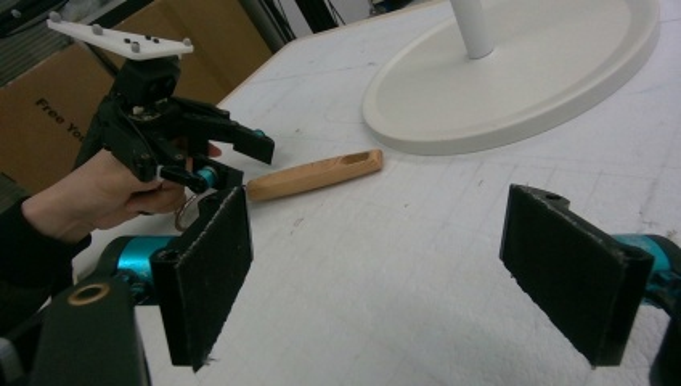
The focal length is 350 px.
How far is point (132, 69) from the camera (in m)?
0.262
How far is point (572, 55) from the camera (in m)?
0.213
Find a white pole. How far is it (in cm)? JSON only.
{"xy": [476, 29], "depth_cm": 25.4}
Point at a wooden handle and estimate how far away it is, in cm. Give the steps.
Pixel: (322, 172)
Opposite edges: (312, 162), (318, 187)
Size in pixels = √((318 − 312)² + (187 − 162)²) = 26 px
Actual size ≈ 2.0 cm
Distance = focal length × actual size / size in pixels = 350 × 2.0 / 26 = 26.9 cm
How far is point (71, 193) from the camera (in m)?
0.298
